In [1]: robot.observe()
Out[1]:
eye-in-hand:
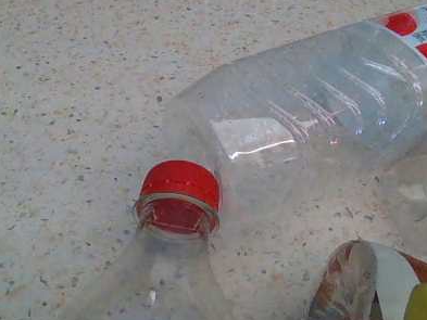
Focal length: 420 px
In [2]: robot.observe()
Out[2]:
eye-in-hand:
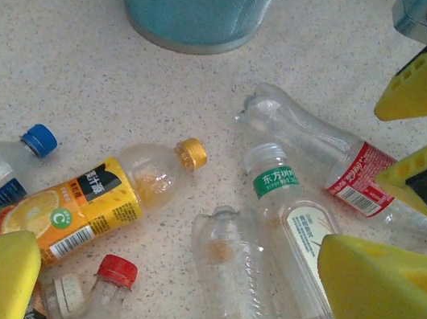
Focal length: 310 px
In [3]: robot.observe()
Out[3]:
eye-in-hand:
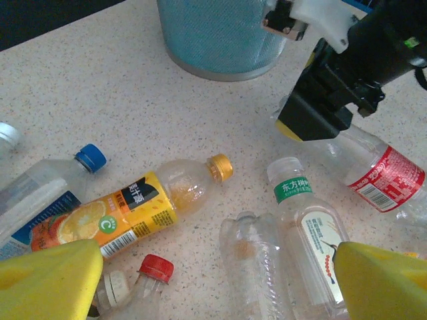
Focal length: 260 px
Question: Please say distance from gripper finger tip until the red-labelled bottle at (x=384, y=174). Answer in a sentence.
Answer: The gap is 9.4 in.

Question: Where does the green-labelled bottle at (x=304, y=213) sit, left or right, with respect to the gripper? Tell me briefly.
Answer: right

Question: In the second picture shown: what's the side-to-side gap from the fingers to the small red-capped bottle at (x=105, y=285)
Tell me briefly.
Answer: 2.1 in to the left, approximately.

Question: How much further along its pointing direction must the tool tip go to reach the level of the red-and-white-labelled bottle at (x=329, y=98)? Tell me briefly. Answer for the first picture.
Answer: Approx. 3.7 in.

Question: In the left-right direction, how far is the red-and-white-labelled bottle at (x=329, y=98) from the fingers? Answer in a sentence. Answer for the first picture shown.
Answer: I'd say 2.1 in to the right.

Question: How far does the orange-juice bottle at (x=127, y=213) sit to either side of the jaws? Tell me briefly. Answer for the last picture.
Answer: Close to 3.3 in to the left.

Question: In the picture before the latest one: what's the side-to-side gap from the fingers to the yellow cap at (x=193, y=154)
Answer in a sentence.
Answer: It comes to 0.6 in to the right.

